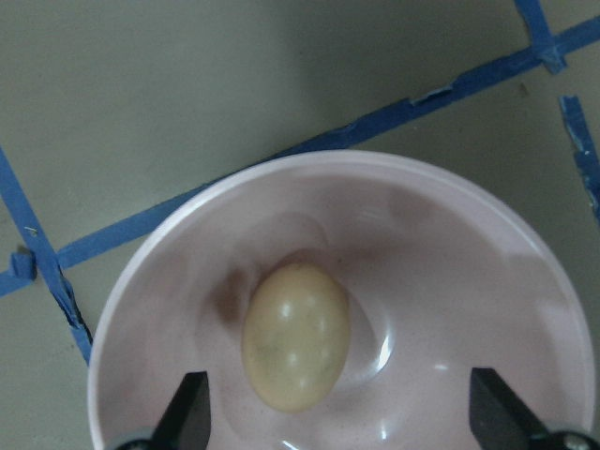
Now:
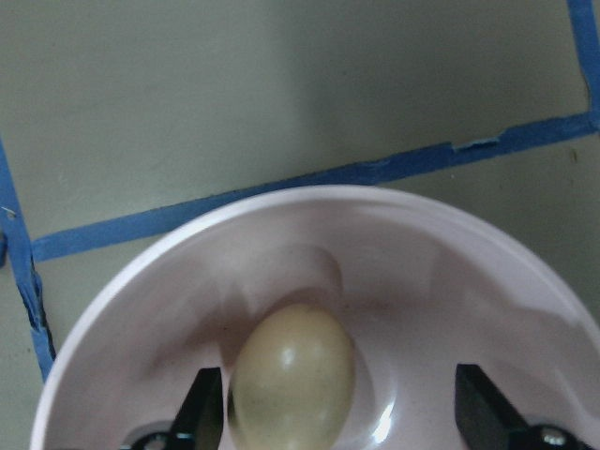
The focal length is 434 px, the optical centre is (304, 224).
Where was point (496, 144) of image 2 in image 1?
[450, 92]
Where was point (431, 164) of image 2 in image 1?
[394, 121]
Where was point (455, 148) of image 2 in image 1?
[413, 102]
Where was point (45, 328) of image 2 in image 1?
[82, 324]
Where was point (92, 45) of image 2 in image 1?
[73, 70]
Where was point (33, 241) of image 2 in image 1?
[57, 251]
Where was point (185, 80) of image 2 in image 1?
[160, 85]
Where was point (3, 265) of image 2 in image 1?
[35, 278]
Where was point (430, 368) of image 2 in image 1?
[422, 302]
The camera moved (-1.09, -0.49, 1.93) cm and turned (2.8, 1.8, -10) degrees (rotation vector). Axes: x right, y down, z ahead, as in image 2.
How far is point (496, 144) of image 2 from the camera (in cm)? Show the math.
Same point in image 1: (450, 92)
Lens distortion: small
Corrected for the turn = (450, 92) rotated by (-2.8, -1.8, 10) degrees = (452, 141)
Disparity in x = 452 − 496 = -44 px
Pixels from centre = 452 − 304 = 148 px
Depth = (focal length × move right − pixels from centre × move ahead) / disparity = (434 × (-1.09) − 148 × 1.93) / (-44) = (-473.06 − 285.64) / (-44) = -758.7 / (-44) = 17.2 cm
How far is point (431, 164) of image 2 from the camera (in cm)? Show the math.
Same point in image 1: (394, 121)
Lens distortion: small
Corrected for the turn = (394, 121) rotated by (-2.8, -1.8, 10) degrees = (394, 159)
Disparity in x = 394 − 431 = -37 px
Pixels from centre = 394 − 304 = 90 px
Depth = (focal length × move right − pixels from centre × move ahead) / disparity = (434 × (-1.09) − 90 × 1.93) / (-37) = (-473.06 − 173.7) / (-37) = -646.76 / (-37) = 17.5 cm
